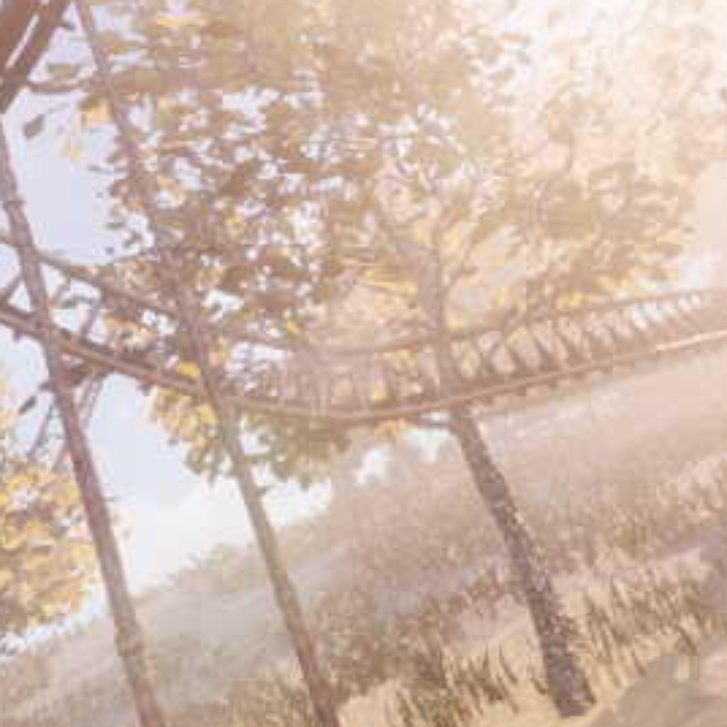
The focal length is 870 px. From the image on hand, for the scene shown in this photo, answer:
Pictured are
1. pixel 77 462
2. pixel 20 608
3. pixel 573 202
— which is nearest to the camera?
pixel 77 462

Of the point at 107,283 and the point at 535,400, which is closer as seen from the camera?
the point at 107,283

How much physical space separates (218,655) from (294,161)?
104 feet

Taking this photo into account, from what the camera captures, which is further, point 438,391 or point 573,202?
point 438,391

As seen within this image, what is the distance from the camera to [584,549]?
28446 mm

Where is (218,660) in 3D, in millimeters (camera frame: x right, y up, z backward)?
(-6109, -12409, -40814)

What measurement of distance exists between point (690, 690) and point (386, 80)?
1192cm

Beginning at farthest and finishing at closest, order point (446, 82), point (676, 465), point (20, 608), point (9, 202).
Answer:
point (676, 465) > point (20, 608) > point (446, 82) > point (9, 202)

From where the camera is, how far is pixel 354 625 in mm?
35181

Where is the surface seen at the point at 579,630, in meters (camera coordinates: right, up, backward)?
(5.44, -6.41, -22.63)

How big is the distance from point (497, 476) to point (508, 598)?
11.2 m

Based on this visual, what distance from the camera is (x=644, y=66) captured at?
58.4 feet

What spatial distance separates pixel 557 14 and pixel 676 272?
28.5ft

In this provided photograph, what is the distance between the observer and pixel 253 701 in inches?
1167

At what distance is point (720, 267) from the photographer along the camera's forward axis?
7336cm

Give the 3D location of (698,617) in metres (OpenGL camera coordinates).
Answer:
(7.07, -5.13, -18.85)

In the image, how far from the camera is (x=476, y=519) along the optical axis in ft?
144

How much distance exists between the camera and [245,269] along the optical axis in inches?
651

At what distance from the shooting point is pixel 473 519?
146 feet

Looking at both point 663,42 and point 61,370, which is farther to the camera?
point 663,42

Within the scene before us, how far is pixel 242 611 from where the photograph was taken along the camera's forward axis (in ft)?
168

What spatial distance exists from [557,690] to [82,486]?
1352 centimetres

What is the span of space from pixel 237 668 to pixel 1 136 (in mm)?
33694
